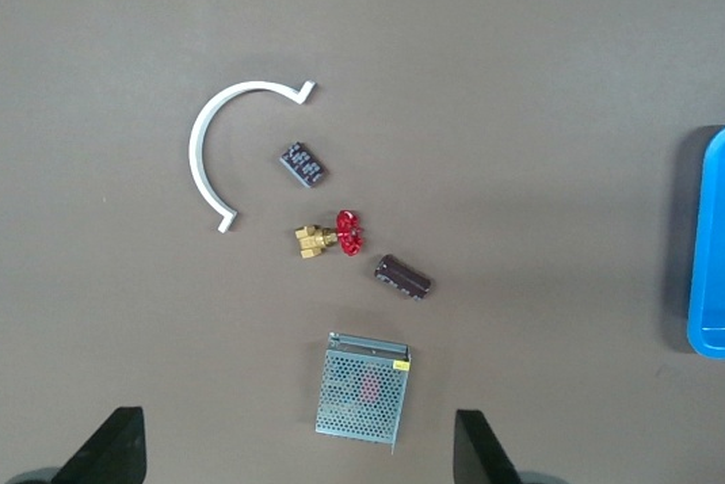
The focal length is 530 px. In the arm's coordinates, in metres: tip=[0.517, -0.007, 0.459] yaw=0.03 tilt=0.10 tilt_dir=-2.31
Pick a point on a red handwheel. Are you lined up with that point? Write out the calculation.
Red handwheel: at (350, 237)
Going straight down, the gripper lands at: (349, 235)
Gap right in the image ≈ 0.001 m
Gap up in the image ≈ -0.003 m
Image right, in the arm's axes = (cos(yaw), sin(yaw)) = (cos(0.03), sin(0.03)) = (1.000, 0.030)
Image up, in the arm's axes = (-sin(yaw), cos(yaw)) = (-0.030, 1.000)
Move = gap right · image right + gap up · image up = 0.001 · (1.000, 0.030) + (-0.003) · (-0.030, 1.000) = (0.001, -0.003) m
Goal = tip + move = (0.517, -0.007) + (0.001, -0.003) = (0.518, -0.010) m
Length of the move = √(0.001² + (-0.003)²) = 0.003 m
Lined up (within 0.02 m)? 0.003 < 0.02, so yes
